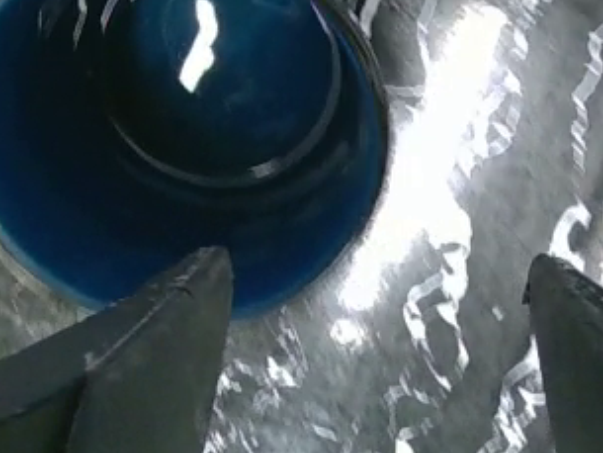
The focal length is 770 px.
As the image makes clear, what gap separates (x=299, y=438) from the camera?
0.292m

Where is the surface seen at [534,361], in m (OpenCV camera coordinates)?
(0.085, 0.049, 0.277)

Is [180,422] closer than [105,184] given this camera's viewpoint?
Yes

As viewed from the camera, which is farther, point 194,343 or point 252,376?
point 252,376

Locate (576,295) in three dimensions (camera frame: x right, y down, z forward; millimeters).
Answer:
(42, 11, 114)

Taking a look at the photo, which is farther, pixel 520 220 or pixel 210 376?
pixel 520 220

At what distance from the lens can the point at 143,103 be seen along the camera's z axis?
0.761 feet

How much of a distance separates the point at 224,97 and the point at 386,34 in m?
0.053

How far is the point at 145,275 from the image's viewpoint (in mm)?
193

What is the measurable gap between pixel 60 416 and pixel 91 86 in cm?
16.4

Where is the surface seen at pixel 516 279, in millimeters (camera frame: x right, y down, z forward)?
(75, 19, 264)

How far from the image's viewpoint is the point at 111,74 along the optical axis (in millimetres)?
229

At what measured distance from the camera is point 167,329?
0.109 m

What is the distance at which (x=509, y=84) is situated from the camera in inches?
9.32

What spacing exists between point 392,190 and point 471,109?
3.7 cm

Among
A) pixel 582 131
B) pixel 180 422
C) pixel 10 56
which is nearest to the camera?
pixel 180 422

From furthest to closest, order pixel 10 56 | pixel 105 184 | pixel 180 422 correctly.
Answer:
pixel 105 184 > pixel 10 56 > pixel 180 422

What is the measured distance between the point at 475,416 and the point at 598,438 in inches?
7.56

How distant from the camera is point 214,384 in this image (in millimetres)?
141

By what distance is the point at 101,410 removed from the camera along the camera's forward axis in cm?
8.6

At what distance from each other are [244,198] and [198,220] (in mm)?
16

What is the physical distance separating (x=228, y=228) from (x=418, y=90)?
7.4 centimetres

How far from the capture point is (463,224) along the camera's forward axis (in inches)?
10.09
